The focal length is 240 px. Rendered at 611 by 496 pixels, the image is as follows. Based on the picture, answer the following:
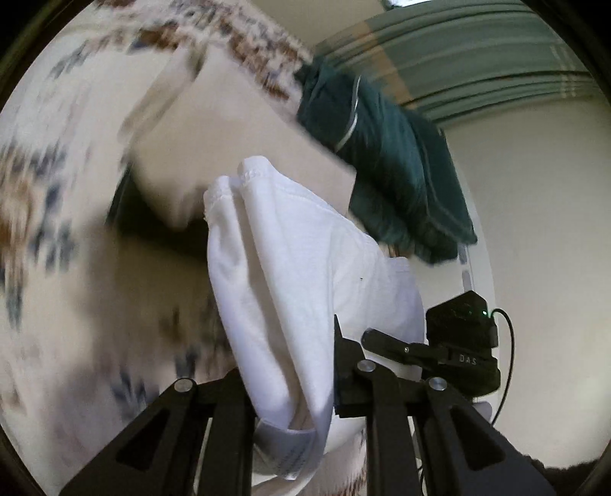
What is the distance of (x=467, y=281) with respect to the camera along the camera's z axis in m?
0.985

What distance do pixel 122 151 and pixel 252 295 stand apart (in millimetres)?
323

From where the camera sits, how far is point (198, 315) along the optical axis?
0.984ft

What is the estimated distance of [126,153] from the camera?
23.4 cm

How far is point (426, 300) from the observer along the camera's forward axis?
1.077m

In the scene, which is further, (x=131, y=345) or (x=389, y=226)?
(x=389, y=226)

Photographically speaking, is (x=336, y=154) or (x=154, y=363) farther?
(x=336, y=154)

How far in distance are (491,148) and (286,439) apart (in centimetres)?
173.5

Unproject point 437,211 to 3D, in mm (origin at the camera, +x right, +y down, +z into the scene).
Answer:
(438, -157, 688)

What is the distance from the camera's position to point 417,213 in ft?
2.299

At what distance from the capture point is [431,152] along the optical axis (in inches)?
30.34

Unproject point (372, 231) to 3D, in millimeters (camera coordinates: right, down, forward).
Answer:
(227, -91, 779)

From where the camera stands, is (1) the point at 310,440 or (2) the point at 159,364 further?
(2) the point at 159,364

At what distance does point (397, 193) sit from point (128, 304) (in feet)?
2.307

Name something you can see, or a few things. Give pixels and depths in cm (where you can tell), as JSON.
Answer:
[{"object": "floral patterned bedspread", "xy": [46, 198]}, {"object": "striped curtain", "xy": [477, 57]}, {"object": "dark green garment", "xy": [390, 164], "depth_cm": 59.1}, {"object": "printed care label", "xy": [290, 454]}, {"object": "white garment", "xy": [290, 282]}]

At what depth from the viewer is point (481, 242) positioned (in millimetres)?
993

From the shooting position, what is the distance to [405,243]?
84.3cm

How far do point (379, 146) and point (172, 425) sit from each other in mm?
678
